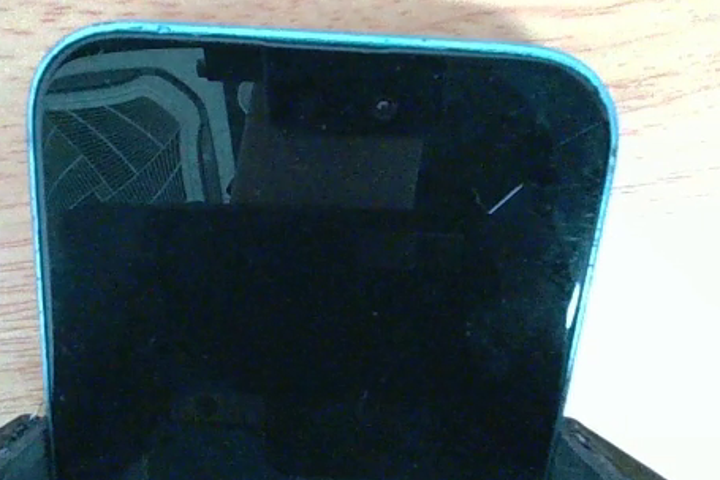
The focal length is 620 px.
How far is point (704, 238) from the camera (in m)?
0.087
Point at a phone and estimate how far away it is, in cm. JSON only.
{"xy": [312, 333], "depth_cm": 8.3}
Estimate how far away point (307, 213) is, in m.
0.079
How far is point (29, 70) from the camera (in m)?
0.082
